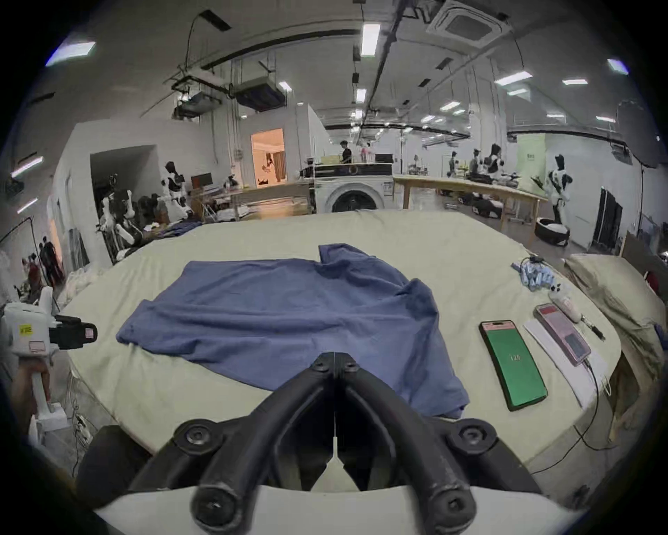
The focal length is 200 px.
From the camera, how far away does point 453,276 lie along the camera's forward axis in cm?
41.1

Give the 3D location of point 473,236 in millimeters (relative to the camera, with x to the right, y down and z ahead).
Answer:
(545, -122, 643)

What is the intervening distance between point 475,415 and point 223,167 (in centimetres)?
680.4

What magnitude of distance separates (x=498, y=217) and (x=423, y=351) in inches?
174.52

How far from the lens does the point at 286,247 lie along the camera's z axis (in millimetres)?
624

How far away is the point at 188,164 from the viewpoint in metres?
4.011

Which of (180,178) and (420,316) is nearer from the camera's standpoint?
(420,316)

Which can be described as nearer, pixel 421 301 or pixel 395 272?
pixel 421 301

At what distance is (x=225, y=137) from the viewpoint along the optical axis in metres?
4.549

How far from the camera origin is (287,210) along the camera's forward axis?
2.021 meters

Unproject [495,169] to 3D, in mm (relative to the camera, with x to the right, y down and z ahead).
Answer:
(3164, -1929, 2696)

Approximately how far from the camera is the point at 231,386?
0.677 ft

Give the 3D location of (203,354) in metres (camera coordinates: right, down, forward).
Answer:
(-0.202, 0.134, 0.243)

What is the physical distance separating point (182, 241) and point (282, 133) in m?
6.067

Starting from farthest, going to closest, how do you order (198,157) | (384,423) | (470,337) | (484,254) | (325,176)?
(198,157)
(325,176)
(484,254)
(470,337)
(384,423)

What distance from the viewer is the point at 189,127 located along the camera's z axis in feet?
12.043

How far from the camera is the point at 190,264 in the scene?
1.677ft

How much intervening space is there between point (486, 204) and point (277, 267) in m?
4.294

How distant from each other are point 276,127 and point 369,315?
681.9 centimetres

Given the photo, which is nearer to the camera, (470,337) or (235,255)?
(470,337)

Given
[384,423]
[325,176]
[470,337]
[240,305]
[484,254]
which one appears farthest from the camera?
[325,176]

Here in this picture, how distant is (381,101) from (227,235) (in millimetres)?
8326

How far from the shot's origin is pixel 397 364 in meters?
0.223
